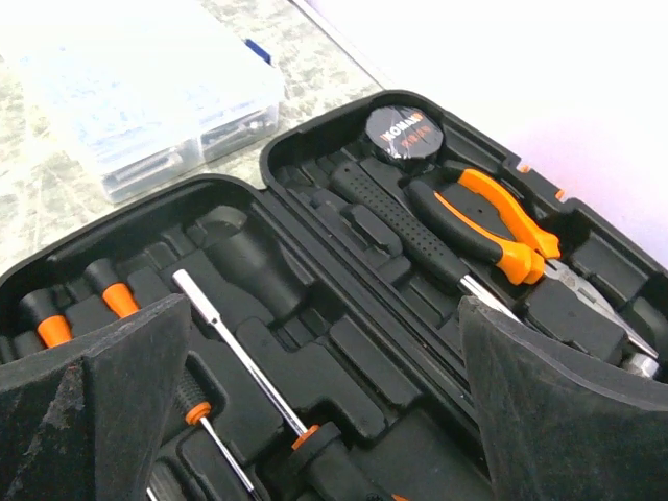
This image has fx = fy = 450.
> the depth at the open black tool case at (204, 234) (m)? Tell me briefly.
Estimated at 0.265 m.
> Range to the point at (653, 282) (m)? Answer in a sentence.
It's roughly 0.258 m from the lens.
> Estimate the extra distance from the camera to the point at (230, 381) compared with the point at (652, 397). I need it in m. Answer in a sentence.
Depth difference is 0.132 m.
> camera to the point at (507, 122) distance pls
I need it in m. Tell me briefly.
Roughly 0.332 m.
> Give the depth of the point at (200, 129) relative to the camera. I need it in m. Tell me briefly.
About 0.279 m.
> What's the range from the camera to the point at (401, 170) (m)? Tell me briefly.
0.297 m from the camera.
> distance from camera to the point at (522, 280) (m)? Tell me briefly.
About 0.257 m.
